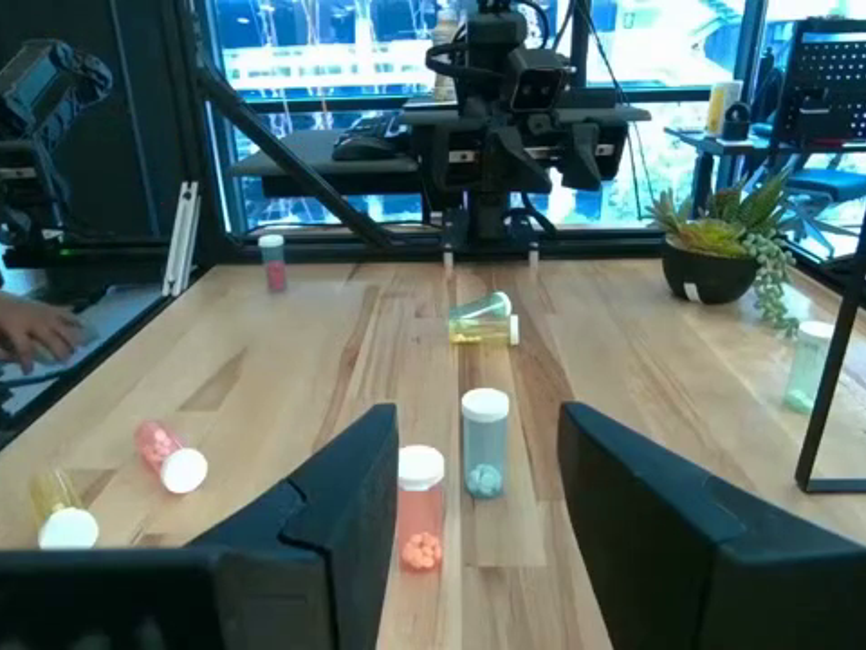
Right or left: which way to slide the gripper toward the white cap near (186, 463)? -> For alignment with the white cap near (186, 463), the direction of travel is left.
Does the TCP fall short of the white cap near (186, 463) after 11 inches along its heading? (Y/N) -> N
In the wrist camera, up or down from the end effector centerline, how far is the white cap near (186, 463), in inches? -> Relative to where the jaws point in the wrist view, the white cap near (186, 463) is 5.8 inches down.
